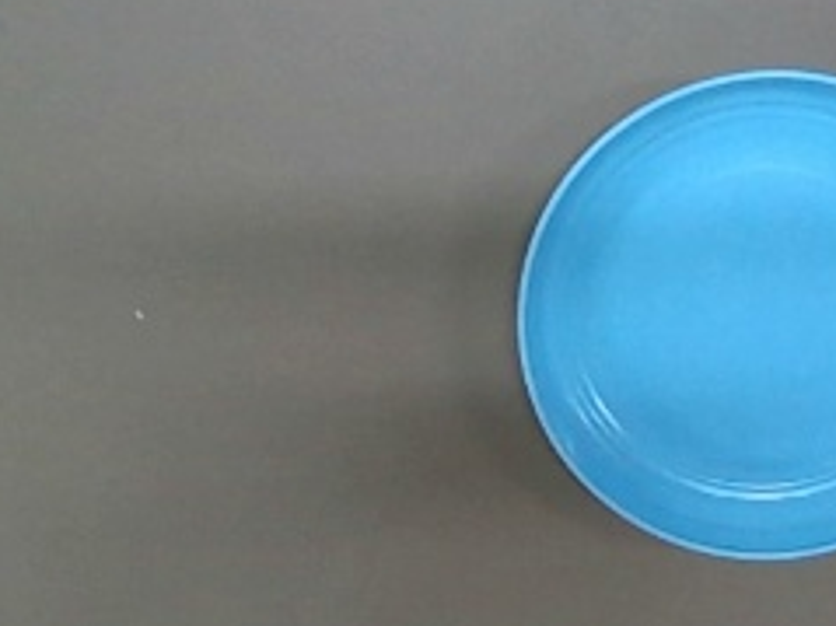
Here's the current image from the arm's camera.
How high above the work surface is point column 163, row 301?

It's 0.0 in up.

